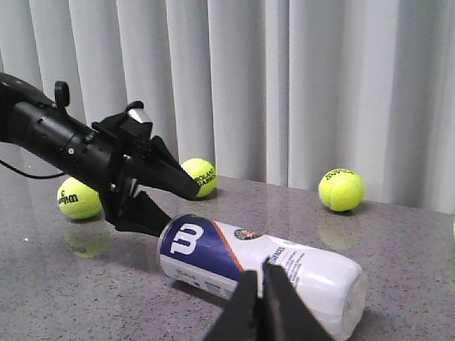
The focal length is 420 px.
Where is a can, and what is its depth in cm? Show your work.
Location: (203, 252)
Edges: (163, 231), (364, 307)
Size in the image = sqrt((364 - 163)**2 + (307 - 231)**2) = 215 px
True size ~ 21.0 cm
Distance = focal length * true size / size in the image = 420 * 21.0 / 215 = 41.0 cm
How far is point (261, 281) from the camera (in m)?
0.305
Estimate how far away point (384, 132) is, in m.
0.659
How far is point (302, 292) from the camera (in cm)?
35.1
